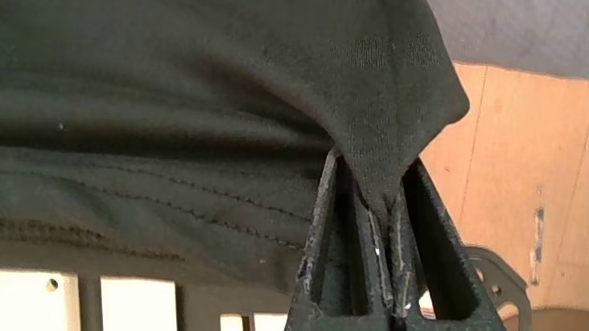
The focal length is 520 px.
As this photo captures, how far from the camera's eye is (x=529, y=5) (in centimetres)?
33.5

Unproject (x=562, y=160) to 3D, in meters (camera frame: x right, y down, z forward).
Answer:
(0.489, -0.010, 0.913)

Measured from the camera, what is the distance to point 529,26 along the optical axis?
34.5 cm

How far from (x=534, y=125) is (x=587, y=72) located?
55.4 cm

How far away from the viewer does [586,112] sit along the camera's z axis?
86.6cm

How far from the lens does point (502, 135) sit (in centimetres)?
90.8

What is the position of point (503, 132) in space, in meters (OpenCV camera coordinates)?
(0.376, -0.059, 0.906)

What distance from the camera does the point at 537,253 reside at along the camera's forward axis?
1.01 metres

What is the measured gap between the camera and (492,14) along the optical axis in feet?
1.13

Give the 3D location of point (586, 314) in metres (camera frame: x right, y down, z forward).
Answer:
(0.610, 0.312, 1.046)

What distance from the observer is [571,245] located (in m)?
0.99

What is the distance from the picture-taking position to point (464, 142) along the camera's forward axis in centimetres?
92.5

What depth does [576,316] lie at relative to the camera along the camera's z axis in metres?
1.05
